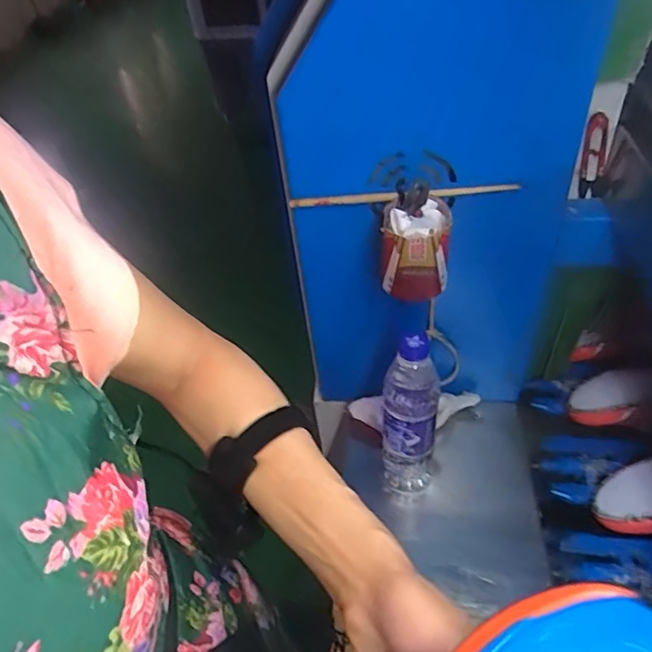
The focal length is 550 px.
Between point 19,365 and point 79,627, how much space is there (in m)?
0.10

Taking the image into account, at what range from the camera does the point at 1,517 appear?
185 mm

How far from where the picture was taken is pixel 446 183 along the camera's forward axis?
1.791ft

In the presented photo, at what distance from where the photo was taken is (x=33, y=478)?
19.8 cm

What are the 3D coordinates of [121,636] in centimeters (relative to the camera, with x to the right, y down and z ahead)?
(-8.0, 12.2, 21.7)

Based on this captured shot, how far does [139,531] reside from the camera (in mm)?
238

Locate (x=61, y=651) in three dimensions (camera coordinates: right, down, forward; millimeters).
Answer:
(-93, 115, 195)

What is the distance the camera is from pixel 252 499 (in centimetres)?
38.7

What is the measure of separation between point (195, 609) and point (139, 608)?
6.65 inches

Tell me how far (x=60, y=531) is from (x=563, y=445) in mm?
680

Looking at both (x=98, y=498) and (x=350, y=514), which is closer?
(x=98, y=498)

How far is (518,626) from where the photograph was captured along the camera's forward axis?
0.818 feet

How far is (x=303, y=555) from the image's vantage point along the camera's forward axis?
0.36m

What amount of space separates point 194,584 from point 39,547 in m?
0.23

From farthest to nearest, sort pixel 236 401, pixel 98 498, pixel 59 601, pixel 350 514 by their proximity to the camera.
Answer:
1. pixel 236 401
2. pixel 350 514
3. pixel 98 498
4. pixel 59 601

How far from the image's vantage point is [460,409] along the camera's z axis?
2.489ft

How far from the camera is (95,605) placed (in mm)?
207

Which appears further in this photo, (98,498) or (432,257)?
(432,257)

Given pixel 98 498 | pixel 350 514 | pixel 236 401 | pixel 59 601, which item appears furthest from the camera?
pixel 236 401

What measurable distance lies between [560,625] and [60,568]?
0.21 meters

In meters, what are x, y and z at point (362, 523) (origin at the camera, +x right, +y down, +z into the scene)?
(0.023, 0.125, 0.348)

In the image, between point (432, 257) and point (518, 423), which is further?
point (518, 423)

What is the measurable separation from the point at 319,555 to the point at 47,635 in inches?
7.39
